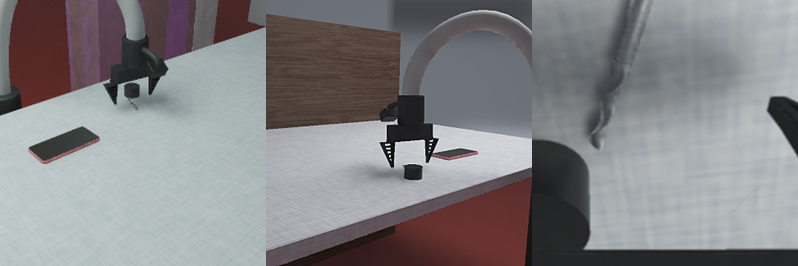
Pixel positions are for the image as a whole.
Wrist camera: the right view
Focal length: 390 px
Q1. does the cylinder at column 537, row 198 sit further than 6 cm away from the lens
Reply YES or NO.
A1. YES.

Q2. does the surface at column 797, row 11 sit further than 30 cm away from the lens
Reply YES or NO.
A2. NO.

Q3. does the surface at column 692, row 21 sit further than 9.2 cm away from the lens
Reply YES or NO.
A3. YES.

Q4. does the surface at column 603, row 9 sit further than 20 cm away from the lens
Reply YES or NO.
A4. NO.

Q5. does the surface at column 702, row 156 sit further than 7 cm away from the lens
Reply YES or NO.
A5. YES.

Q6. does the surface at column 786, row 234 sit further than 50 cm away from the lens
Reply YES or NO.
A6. NO.

